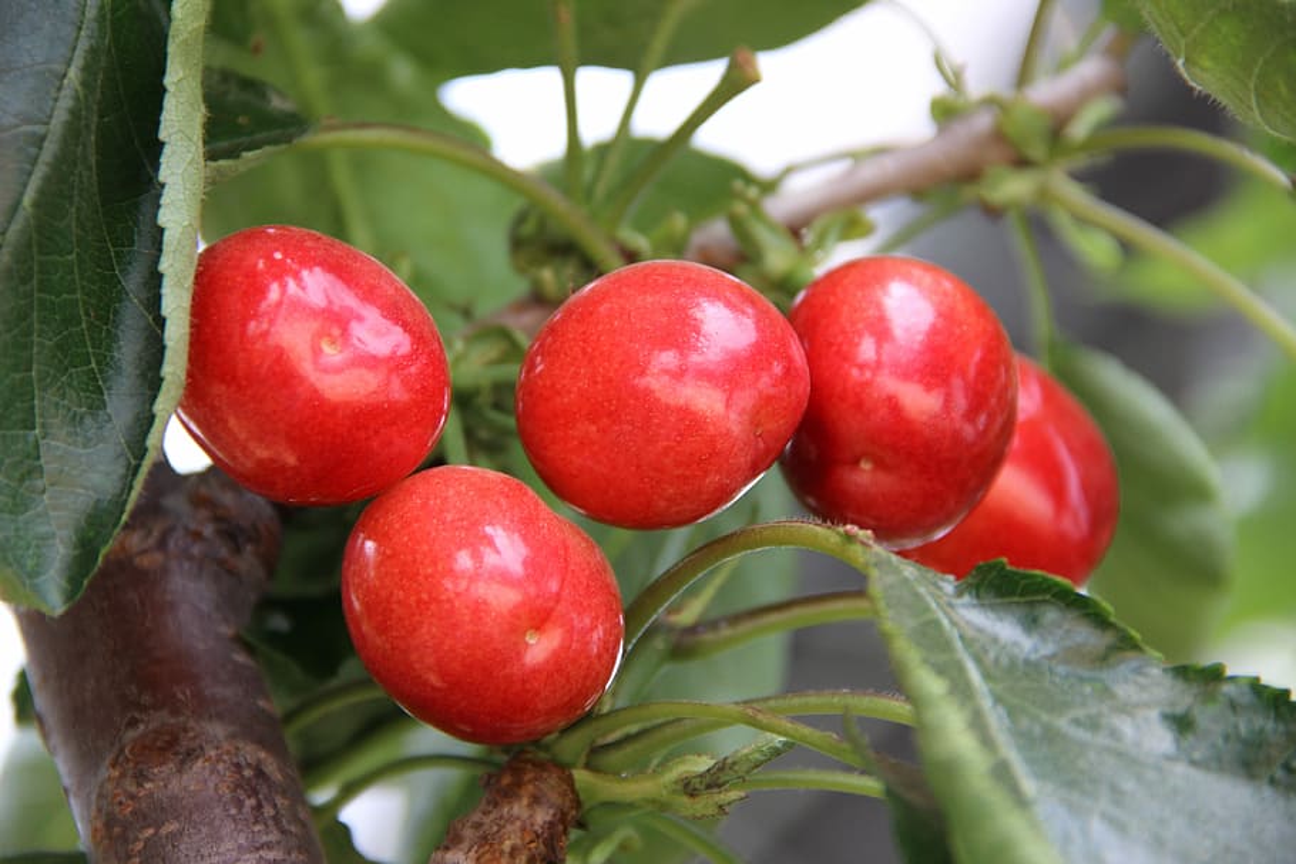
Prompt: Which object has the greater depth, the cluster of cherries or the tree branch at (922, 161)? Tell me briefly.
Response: My answer is the tree branch.

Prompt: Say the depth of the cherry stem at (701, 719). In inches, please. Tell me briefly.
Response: 6.8 in from the camera.

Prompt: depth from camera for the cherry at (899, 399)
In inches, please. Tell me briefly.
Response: 6.9 in, roughly.

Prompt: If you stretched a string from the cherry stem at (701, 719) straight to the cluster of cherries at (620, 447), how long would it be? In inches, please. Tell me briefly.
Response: I get 0.9 in.

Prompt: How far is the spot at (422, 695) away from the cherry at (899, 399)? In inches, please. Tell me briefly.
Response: My estimate is 1.7 in.

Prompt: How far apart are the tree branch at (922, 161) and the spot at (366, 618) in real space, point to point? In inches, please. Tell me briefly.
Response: Around 3.9 in.

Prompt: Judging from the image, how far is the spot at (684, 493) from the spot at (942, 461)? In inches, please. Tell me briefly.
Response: It comes to 0.9 in.

